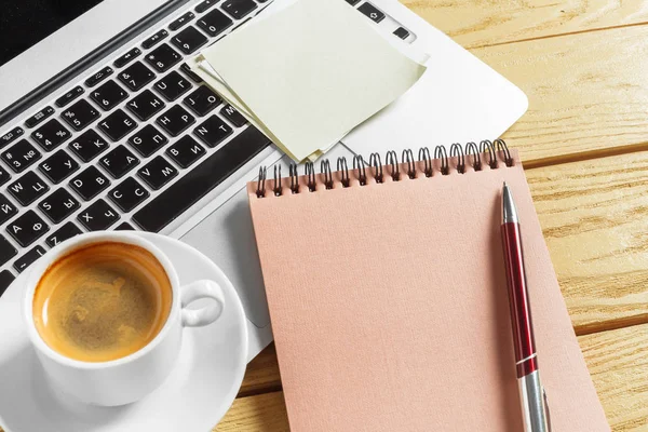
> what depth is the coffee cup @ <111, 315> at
About 49.6 cm.
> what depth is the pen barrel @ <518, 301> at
About 54.8 cm.
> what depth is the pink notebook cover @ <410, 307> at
About 55.4 cm.
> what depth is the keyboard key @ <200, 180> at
About 58.9 cm.
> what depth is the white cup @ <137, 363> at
About 48.0 cm.
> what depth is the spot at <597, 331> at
About 56.8 cm.
